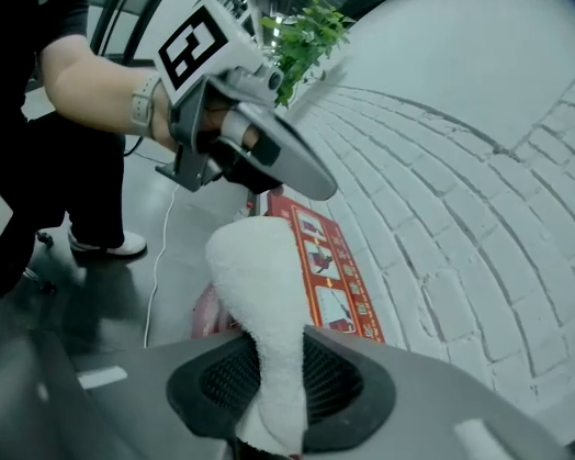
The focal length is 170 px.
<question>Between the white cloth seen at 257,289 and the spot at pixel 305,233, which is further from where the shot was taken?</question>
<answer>The spot at pixel 305,233 lies farther out.</answer>
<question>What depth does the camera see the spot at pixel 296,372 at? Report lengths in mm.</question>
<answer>About 75 millimeters.</answer>
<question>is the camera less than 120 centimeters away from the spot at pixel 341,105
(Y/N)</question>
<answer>Y</answer>
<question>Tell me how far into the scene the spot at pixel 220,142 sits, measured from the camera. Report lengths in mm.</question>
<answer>Maybe 129 millimeters.</answer>
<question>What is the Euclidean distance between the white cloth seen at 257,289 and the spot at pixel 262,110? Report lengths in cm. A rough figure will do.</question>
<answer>Straight line: 13 centimeters.</answer>
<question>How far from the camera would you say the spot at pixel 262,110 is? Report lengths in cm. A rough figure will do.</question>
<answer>About 12 centimeters from the camera.</answer>
